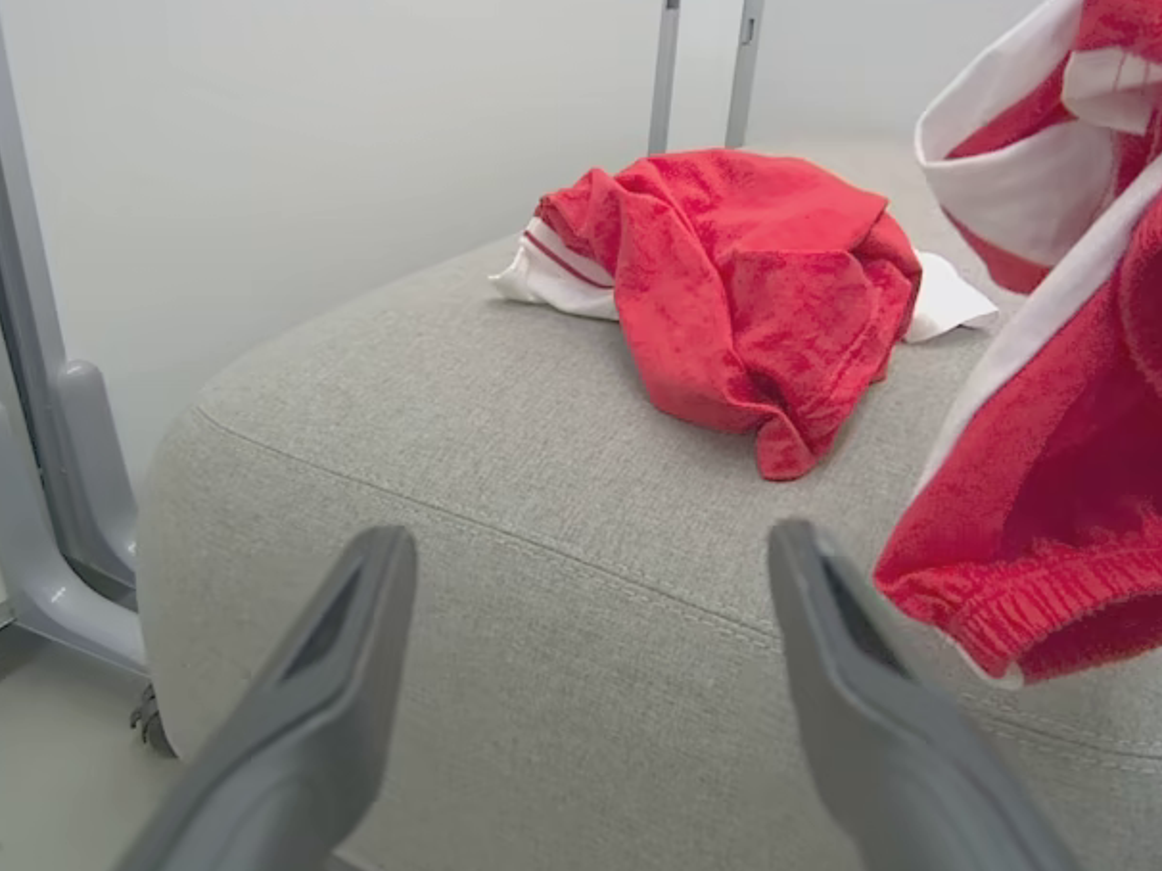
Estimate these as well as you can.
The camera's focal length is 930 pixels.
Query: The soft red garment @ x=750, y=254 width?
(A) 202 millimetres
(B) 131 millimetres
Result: (B)
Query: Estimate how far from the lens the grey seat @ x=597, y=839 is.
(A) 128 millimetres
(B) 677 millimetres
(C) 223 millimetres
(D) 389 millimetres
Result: (D)
